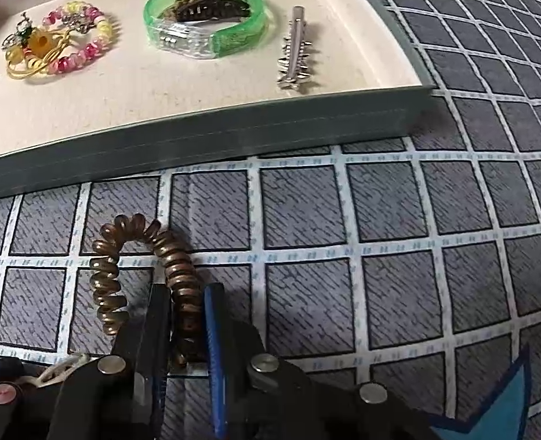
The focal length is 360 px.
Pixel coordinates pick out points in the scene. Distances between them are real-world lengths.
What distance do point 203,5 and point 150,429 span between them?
0.693 ft

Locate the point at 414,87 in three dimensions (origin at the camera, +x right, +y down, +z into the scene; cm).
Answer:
(6.4, -5.3, 13.6)

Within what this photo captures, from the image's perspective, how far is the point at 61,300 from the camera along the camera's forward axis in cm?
12.8

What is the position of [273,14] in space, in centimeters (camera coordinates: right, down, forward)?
(0.8, -13.1, 20.4)

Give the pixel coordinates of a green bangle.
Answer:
(212, 24)

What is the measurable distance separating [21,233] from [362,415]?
15.9cm

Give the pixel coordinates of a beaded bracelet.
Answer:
(76, 42)

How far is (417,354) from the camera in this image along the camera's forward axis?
0.13m

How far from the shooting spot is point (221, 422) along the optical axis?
0.07 m

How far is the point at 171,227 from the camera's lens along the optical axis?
14.4cm

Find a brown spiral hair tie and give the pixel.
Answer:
[106,281]

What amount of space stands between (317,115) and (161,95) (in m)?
0.08

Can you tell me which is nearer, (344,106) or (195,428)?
(195,428)

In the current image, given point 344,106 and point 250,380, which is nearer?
point 250,380

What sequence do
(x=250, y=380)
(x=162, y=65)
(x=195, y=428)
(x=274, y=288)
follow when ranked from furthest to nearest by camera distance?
(x=162, y=65) > (x=274, y=288) > (x=195, y=428) > (x=250, y=380)

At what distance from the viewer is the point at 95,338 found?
12.3cm

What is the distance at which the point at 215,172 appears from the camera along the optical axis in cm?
15.6

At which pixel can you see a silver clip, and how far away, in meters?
(295, 57), 0.176 meters

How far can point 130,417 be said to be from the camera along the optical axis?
0.211ft

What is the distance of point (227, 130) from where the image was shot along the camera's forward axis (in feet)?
0.45

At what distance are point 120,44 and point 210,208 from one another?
0.425 feet

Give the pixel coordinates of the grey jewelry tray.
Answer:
[195, 152]
